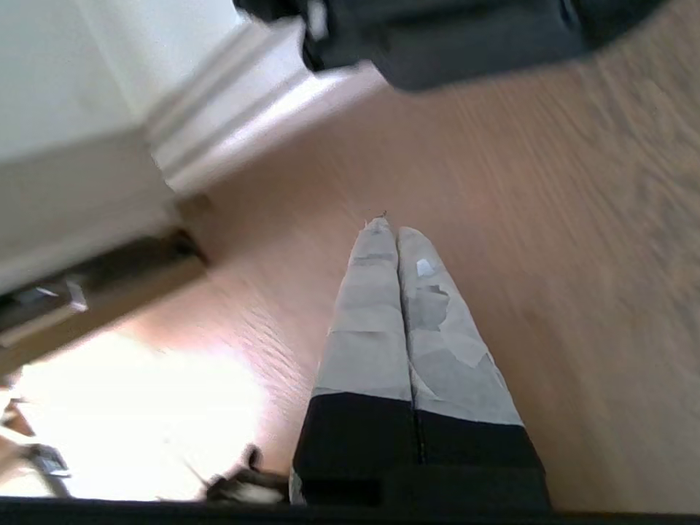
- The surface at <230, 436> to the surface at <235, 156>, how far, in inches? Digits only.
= 26.9
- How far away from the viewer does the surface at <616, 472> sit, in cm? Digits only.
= 49.0
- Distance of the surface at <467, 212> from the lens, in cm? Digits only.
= 47.7
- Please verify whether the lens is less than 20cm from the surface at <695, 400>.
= no
